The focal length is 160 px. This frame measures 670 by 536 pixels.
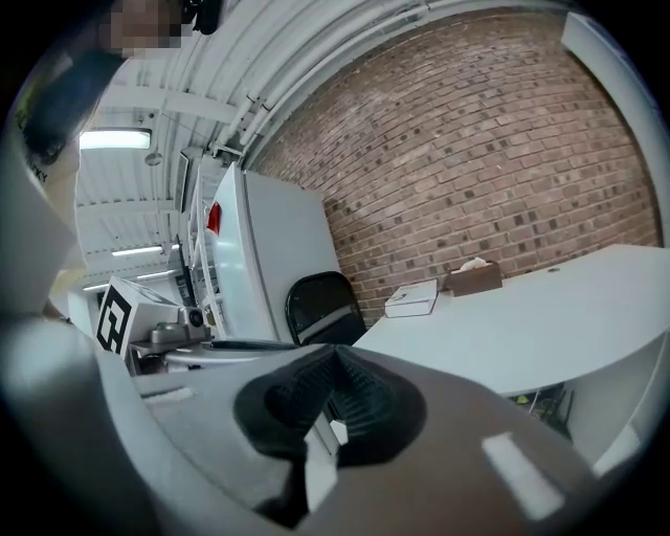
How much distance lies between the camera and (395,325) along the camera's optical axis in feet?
1.70

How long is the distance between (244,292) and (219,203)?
47.2cm

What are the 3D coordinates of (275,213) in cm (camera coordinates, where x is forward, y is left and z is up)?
(67.7, 27.1, 24.8)

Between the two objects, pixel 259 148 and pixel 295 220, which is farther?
pixel 259 148

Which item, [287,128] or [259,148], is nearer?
[287,128]

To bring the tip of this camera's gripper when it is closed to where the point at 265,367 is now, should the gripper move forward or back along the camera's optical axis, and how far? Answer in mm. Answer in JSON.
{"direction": "back", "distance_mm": 40}

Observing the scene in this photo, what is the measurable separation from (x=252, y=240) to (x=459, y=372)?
0.72 metres

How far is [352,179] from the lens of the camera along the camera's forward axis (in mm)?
907

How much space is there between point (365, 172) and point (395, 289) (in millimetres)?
703

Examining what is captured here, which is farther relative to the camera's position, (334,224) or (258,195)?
(334,224)

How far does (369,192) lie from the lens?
857mm

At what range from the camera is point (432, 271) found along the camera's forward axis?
28.02 inches

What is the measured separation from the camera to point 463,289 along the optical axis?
0.53 meters

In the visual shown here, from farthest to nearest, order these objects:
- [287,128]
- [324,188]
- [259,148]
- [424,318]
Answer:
[259,148], [287,128], [324,188], [424,318]

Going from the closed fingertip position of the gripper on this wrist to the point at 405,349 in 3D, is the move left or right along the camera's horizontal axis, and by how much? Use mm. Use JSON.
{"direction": "right", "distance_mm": 189}

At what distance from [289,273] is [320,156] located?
3.035 feet

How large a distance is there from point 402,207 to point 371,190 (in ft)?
0.71

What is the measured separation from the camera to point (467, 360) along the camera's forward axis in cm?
23.8

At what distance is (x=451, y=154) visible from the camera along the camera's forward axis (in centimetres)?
56.5

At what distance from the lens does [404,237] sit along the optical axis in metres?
0.78

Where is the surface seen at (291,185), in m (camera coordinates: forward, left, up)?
(0.797, 0.239, 0.447)

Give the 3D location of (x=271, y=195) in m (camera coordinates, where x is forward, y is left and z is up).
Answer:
(0.678, 0.299, 0.339)

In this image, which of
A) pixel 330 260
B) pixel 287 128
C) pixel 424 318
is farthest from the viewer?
pixel 287 128

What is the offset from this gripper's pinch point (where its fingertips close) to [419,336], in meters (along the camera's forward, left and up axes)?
(0.287, -0.243, -0.142)

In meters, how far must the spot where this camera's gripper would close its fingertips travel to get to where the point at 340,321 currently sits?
0.71

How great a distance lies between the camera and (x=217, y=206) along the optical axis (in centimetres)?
64.2

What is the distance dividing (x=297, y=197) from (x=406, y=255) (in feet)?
2.17
